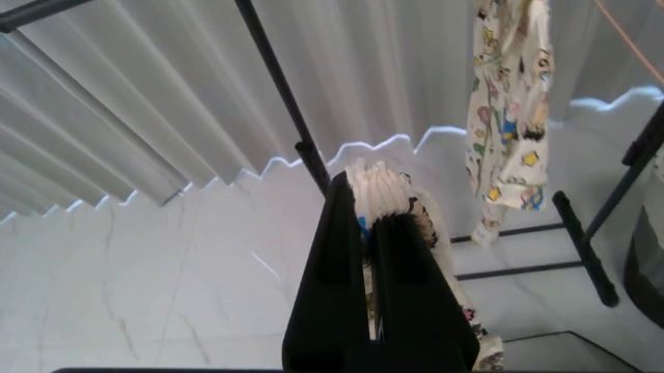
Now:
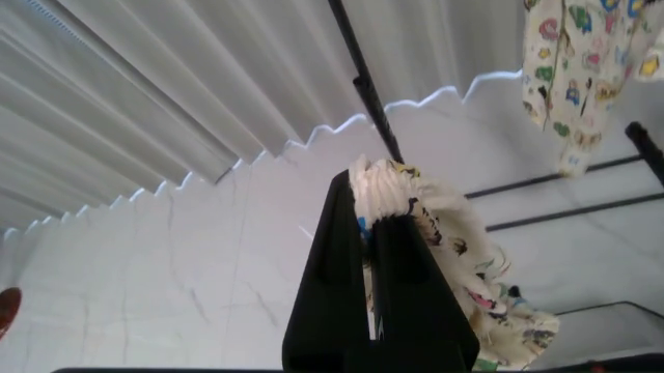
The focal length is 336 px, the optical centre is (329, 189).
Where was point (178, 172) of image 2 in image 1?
[123, 189]
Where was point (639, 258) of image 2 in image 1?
[554, 322]
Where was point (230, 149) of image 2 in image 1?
[181, 173]
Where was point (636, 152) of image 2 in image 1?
[559, 220]
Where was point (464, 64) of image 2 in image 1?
[417, 119]
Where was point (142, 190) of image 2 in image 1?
[81, 202]
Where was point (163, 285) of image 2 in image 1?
[91, 311]
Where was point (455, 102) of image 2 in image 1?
[408, 150]
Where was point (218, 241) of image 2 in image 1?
[157, 268]
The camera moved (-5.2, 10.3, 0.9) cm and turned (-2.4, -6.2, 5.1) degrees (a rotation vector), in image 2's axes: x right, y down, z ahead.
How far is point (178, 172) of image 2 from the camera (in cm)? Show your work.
Match in image 1: (123, 189)
Lens distortion: small
Without the rotation = (123, 189) rotated by (2.4, 6.2, -5.1) degrees = (170, 191)
Parallax in y = 191 - 172 = 19 px
Pixels from centre = 191 - 189 = 2 px
Depth = (focal length * move down - pixels from centre * move ahead) / parallax = (336 * 10.3 - 2 * 0.9) / 19 = (3460.8 - 1.8) / 19 = 3459 / 19 = 182.1 cm
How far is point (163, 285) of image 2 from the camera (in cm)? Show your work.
Match in image 1: (91, 311)
Lens distortion: small
Without the rotation = (91, 311) rotated by (2.4, 6.2, -5.1) degrees = (155, 306)
Parallax in y = 306 - 285 = 21 px
Pixels from centre = 306 - 189 = 117 px
Depth = (focal length * move down - pixels from centre * move ahead) / parallax = (336 * 10.3 - 117 * 0.9) / 21 = (3460.8 - 105.3) / 21 = 3355.5 / 21 = 159.8 cm
